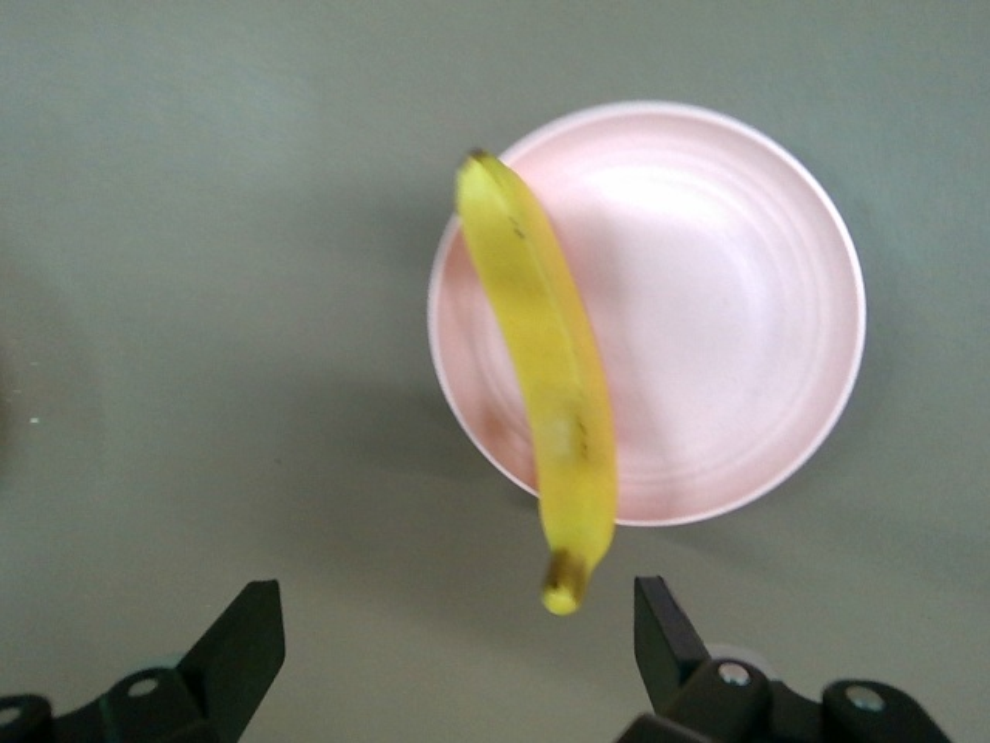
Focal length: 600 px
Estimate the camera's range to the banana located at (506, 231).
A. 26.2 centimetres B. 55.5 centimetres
A
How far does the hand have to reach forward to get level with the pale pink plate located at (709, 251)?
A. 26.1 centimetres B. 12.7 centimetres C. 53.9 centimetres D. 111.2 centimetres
B
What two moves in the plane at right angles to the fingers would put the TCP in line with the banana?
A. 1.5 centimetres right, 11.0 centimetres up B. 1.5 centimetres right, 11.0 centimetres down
A
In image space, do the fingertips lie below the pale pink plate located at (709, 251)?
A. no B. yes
B
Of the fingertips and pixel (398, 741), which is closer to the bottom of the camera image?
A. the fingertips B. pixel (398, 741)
B
